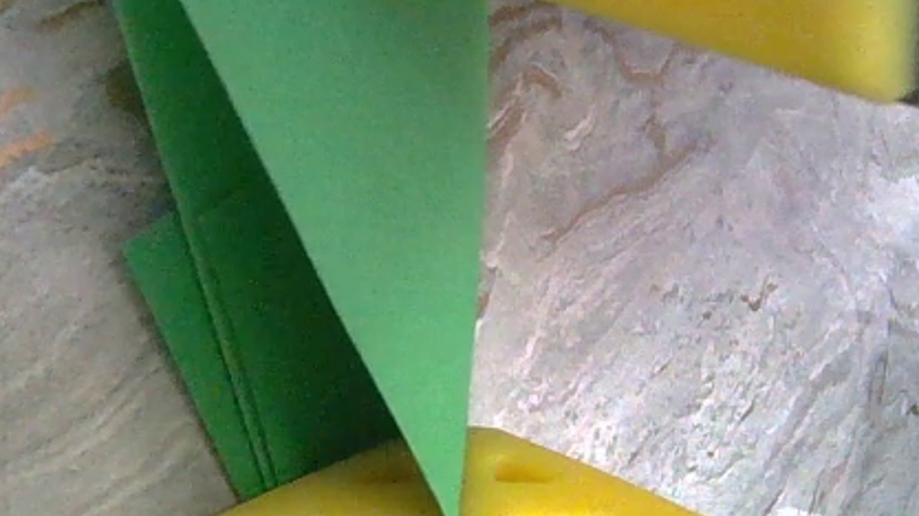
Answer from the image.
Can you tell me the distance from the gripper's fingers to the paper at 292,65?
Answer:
approx. 2.0 inches
